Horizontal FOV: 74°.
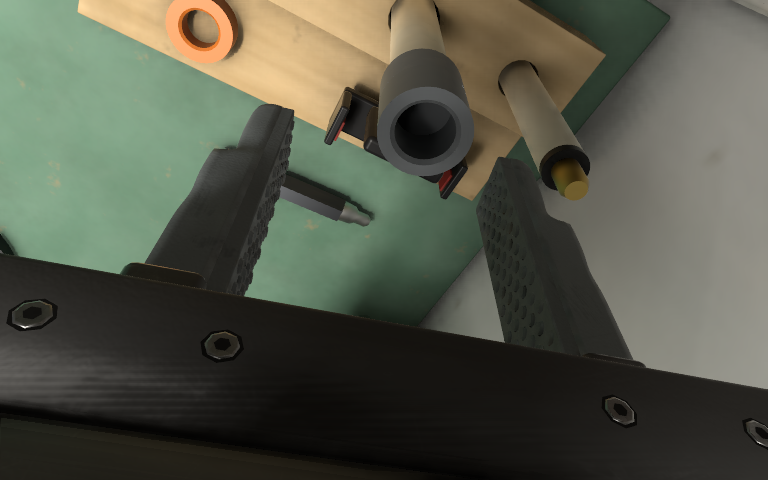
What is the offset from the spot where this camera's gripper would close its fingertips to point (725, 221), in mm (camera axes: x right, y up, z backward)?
(146, -15, -71)

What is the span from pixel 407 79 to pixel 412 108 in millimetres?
18

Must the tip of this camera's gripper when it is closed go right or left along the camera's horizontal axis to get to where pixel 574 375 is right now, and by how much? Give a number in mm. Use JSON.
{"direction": "right", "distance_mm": 24}

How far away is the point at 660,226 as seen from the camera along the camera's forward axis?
0.835ft

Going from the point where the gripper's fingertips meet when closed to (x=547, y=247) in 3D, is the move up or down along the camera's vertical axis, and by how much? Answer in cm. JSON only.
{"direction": "down", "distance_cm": 2.5}

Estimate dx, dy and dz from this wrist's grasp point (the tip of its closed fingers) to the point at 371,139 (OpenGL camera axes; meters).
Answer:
(-0.009, 0.031, -0.122)

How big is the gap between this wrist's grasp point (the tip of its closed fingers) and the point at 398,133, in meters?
0.03

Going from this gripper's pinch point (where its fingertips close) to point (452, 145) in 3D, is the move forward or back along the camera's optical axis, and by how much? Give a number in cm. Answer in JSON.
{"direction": "forward", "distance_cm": 2.1}

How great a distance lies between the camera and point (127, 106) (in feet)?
1.15

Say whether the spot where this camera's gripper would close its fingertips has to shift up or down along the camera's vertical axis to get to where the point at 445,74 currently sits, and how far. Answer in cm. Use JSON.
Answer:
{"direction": "up", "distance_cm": 3.3}

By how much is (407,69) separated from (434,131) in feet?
0.09

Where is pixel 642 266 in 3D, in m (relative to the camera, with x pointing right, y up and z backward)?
(0.129, -0.013, -0.255)

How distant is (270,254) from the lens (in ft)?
1.41

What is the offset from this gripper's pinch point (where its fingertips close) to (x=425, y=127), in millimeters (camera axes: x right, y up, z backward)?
(13, 19, -37)

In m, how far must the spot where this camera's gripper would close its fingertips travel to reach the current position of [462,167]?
0.16

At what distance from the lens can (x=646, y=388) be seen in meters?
0.07

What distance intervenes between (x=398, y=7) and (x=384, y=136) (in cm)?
13.0

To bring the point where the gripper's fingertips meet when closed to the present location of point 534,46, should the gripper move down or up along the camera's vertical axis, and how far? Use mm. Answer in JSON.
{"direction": "up", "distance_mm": 85}

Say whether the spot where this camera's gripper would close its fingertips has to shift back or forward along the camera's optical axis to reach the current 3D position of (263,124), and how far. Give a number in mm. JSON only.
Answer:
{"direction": "back", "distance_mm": 22}

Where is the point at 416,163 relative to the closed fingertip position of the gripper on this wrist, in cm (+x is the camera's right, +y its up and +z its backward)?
(0.9, 0.3, -2.4)
